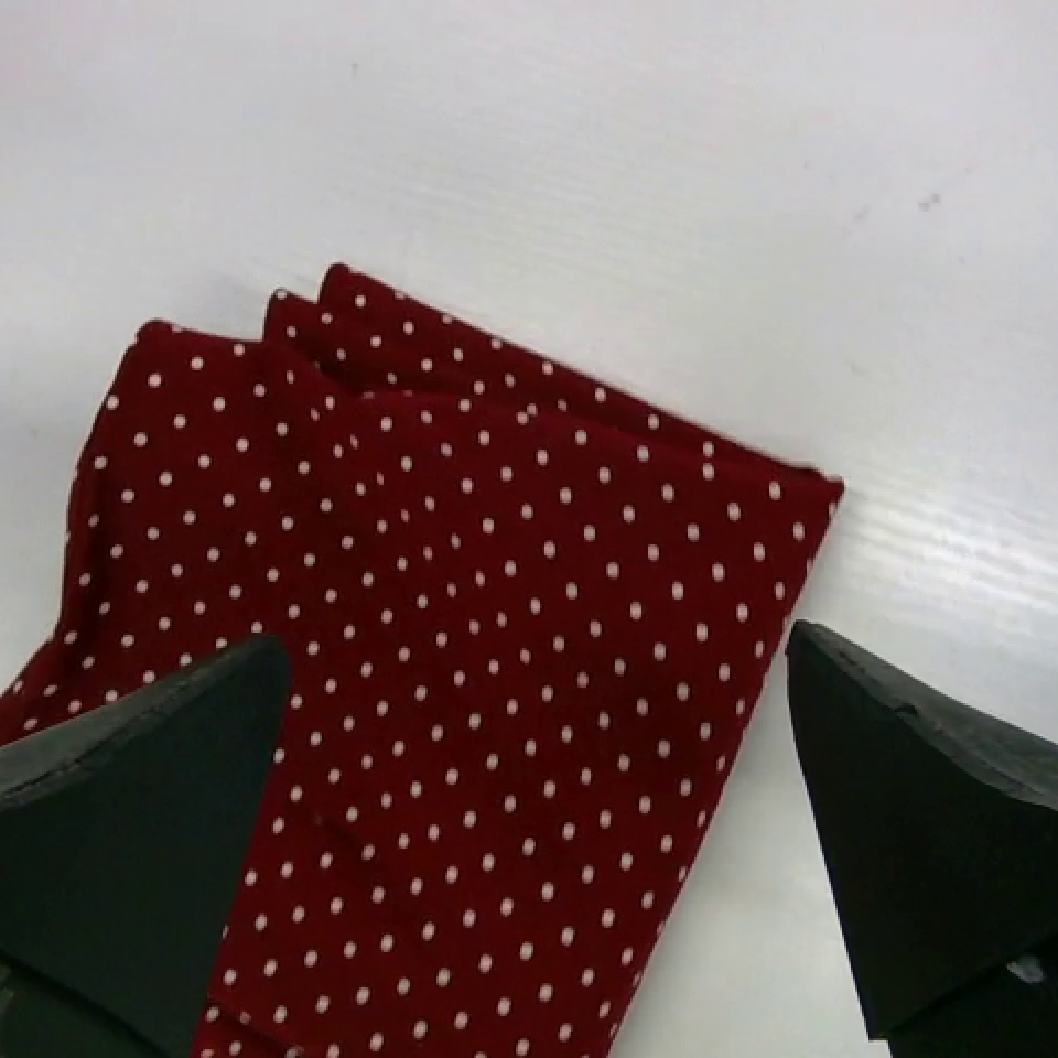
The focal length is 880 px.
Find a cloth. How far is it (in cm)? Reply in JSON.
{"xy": [527, 583], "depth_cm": 24.9}
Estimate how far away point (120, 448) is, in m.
0.263
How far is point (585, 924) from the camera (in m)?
0.247
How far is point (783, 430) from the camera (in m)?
0.255
